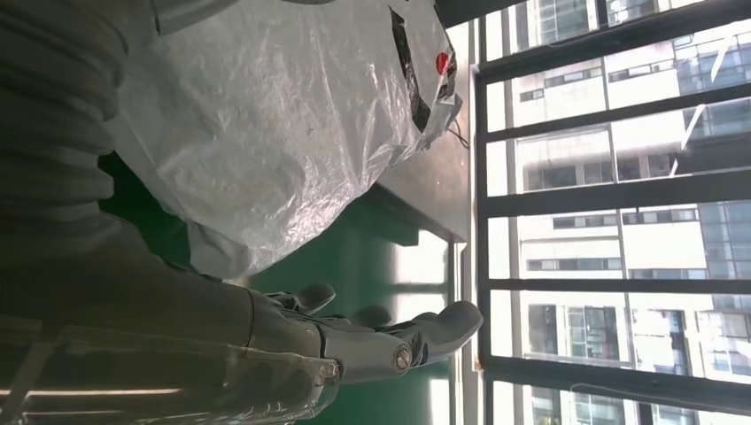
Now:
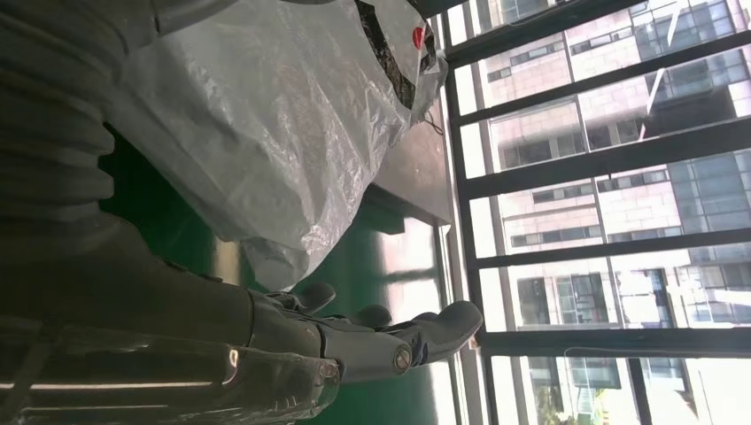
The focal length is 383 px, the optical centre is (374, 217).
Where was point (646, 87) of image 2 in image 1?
[683, 122]
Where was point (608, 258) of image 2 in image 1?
[626, 294]
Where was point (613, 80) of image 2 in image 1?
[648, 111]
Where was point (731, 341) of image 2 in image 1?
[748, 398]
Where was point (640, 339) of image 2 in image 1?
[651, 383]
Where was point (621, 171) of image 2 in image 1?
[648, 205]
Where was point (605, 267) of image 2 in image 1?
[621, 303]
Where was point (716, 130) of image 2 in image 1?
out of view
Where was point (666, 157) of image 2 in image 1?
[697, 196]
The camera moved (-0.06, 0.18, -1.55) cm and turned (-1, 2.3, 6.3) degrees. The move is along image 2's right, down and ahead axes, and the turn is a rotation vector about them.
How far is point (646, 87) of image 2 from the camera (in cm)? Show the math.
In image 1: (683, 122)
Lens distortion: small
Corrected for the turn = (683, 122) rotated by (1, -2.3, -6.3) degrees = (648, 86)
Disparity in x = 648 - 646 = 2 px, too small to triangulate
Depth ≈ 230.8 cm
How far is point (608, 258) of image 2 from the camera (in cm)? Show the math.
In image 1: (626, 294)
Lens distortion: small
Corrected for the turn = (626, 294) rotated by (1, -2.3, -6.3) degrees = (610, 259)
Disparity in x = 610 - 608 = 2 px, too small to triangulate
Depth ≈ 224.7 cm
